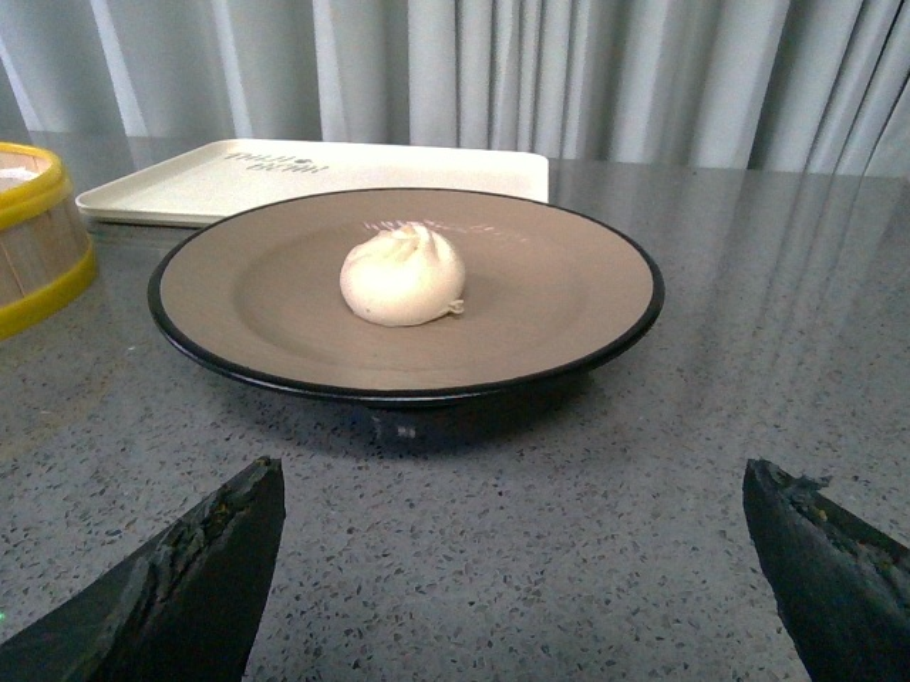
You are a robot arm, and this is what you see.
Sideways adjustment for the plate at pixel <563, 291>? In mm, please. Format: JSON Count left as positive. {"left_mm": -44}
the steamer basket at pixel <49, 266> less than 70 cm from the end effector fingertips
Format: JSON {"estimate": true}
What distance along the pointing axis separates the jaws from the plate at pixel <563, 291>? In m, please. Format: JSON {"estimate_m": 0.177}
